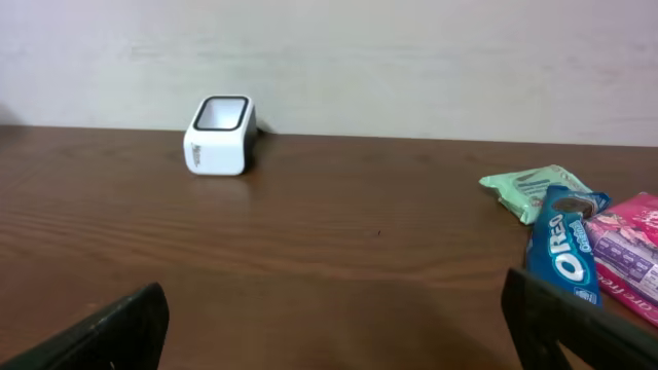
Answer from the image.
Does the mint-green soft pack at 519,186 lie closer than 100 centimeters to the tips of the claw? yes
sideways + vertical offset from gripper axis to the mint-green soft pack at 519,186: right by 23.6 centimeters, down by 10.1 centimeters
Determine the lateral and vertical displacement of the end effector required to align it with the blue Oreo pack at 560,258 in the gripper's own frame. right by 21.2 centimeters, down by 11.5 centimeters
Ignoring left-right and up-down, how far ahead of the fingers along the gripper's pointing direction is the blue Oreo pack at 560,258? 17.4 centimeters
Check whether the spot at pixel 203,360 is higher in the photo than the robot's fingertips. no
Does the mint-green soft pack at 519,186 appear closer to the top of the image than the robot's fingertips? yes
